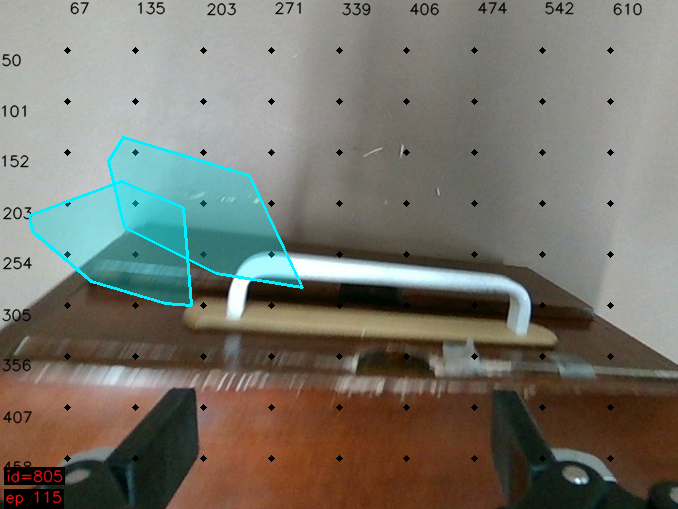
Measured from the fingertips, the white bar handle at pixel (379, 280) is 10.1cm away.
